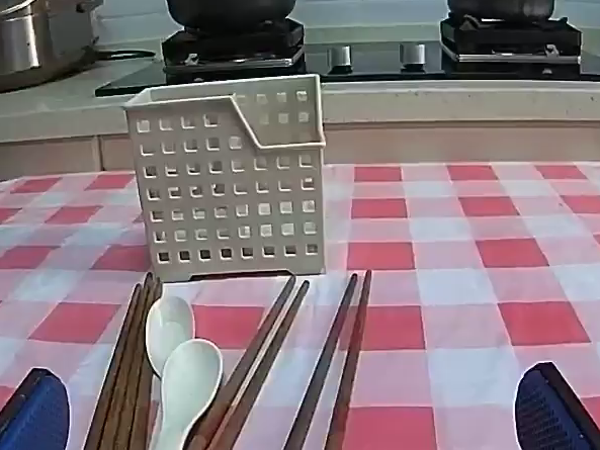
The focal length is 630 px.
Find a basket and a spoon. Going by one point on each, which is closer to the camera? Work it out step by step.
Basket: pixel (225, 158), depth ≈ 46.2 cm
Spoon: pixel (190, 381), depth ≈ 35.2 cm
Comparison: 35.2 < 46.2
Closer to the camera: spoon
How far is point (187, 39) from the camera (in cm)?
97.3
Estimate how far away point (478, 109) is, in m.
0.732
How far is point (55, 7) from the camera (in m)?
1.038
